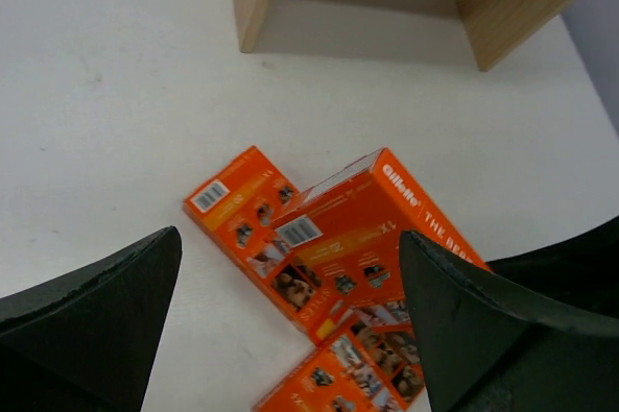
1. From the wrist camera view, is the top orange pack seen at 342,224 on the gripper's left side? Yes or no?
no
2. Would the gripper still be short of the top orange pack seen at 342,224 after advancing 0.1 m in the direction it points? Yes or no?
no
